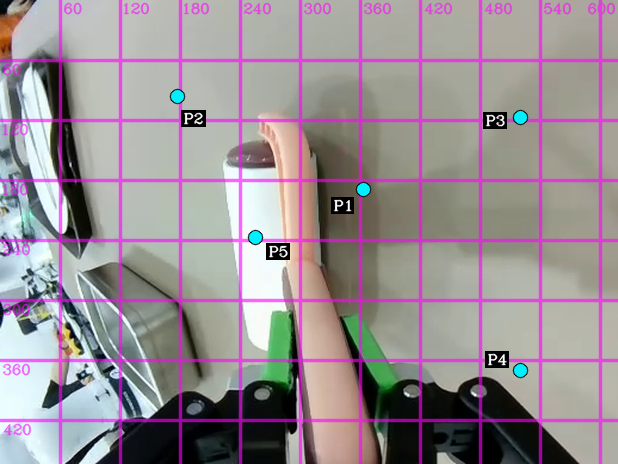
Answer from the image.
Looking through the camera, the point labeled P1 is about 20.0 centimeters away.
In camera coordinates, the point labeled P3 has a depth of 13.8 centimeters.
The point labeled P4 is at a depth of 17.2 centimeters.
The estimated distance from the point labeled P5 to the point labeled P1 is 5.6 centimeters.
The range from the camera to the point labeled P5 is 20.7 centimeters.
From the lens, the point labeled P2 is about 28.2 centimeters away.
